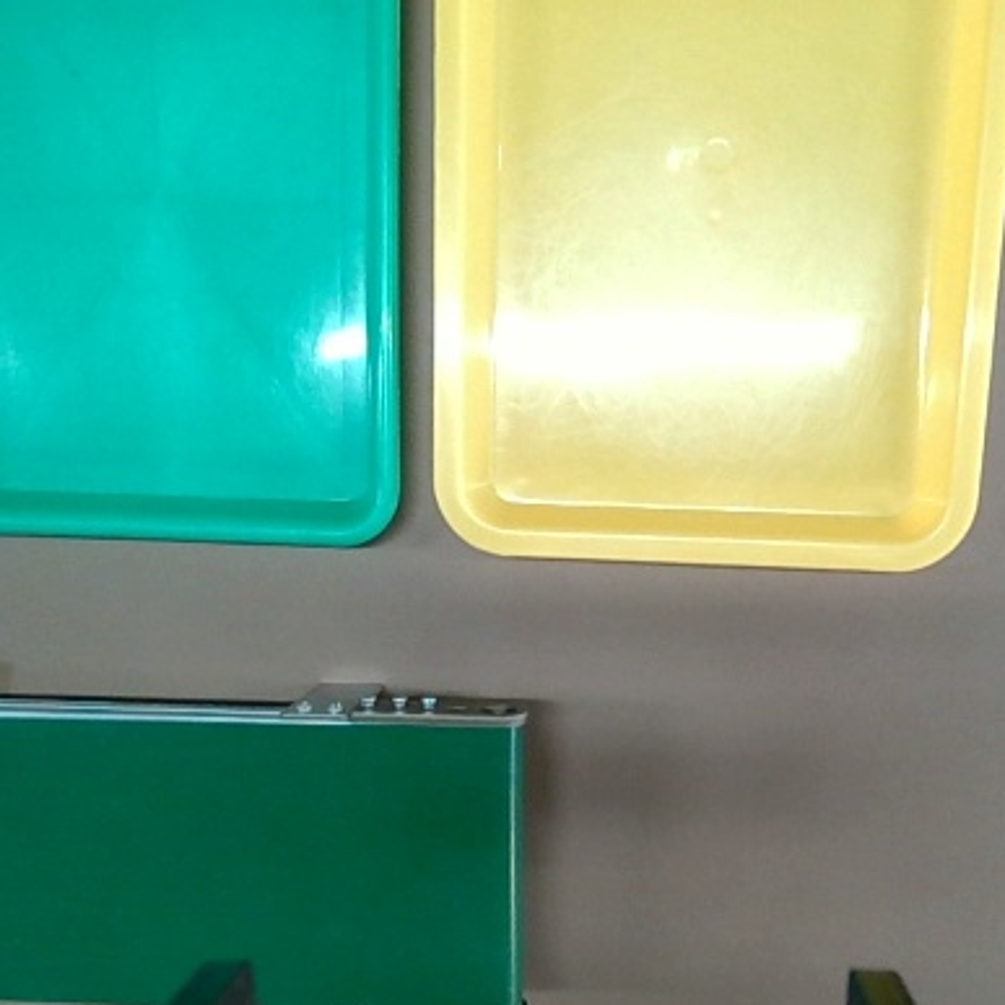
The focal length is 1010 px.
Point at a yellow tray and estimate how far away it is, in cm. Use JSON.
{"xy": [720, 209], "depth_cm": 49.1}
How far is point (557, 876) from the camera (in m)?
0.557
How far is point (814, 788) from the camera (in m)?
0.543
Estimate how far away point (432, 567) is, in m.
0.528
